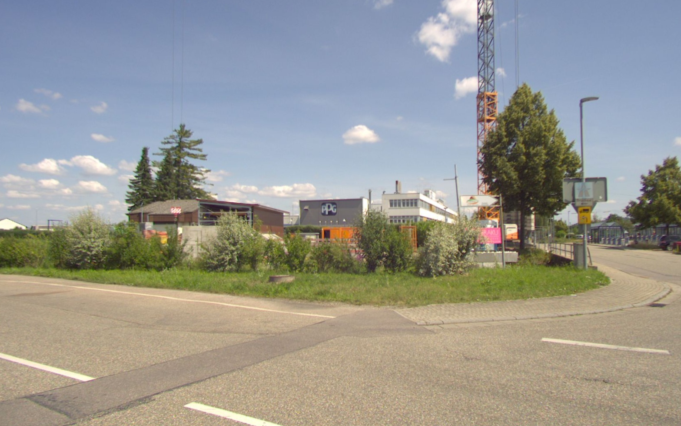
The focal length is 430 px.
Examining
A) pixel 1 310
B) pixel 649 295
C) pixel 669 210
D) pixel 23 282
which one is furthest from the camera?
pixel 669 210

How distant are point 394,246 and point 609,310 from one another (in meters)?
8.03

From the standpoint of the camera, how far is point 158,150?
231ft

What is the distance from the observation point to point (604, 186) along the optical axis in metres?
16.2

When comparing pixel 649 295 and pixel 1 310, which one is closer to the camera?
pixel 1 310

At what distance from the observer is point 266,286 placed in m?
12.1

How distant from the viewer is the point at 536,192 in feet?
91.9

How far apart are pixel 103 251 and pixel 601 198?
830 inches

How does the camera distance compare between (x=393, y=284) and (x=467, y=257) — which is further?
(x=467, y=257)

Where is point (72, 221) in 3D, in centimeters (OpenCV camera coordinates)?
(-1268, 39, 2026)

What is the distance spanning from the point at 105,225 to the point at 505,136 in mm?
25069

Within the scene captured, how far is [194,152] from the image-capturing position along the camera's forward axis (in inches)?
2837

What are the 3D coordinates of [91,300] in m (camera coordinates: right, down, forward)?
(-6.30, 2.15, 10.80)

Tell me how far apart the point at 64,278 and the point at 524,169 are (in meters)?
26.8

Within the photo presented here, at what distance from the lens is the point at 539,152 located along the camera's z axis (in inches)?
1086

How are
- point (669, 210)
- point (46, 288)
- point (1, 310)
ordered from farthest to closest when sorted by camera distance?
1. point (669, 210)
2. point (46, 288)
3. point (1, 310)

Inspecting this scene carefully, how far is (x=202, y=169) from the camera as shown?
236 ft

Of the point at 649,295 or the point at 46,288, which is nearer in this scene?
the point at 649,295

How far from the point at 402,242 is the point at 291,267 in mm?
4538

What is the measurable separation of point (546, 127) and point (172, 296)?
25.4 meters

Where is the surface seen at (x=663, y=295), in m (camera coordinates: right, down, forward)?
(8.07, 2.00, 10.96)

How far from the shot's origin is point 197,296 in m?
11.9

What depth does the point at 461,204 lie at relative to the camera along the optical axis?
18.4m
